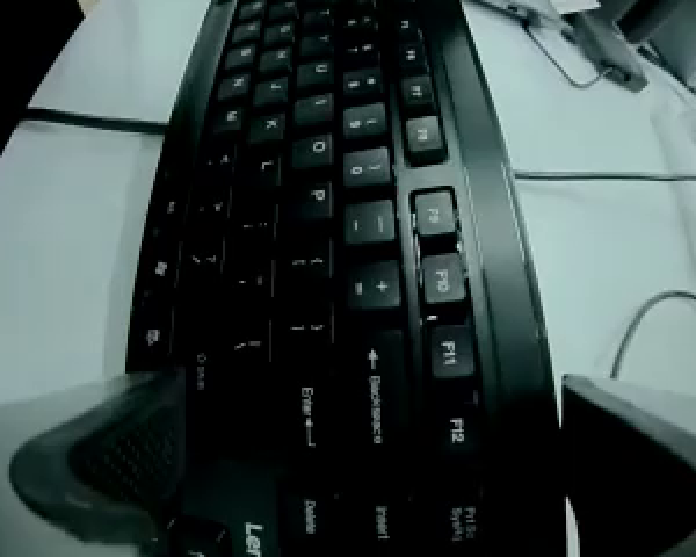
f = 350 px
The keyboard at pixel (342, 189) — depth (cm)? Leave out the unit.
12

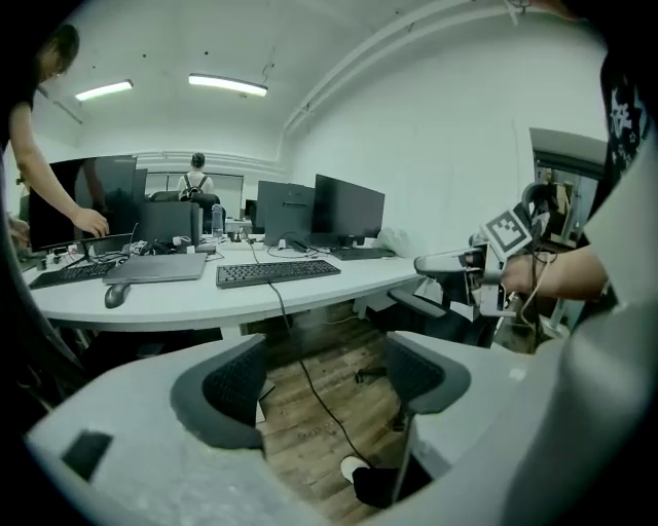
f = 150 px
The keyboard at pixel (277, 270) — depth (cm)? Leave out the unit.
51

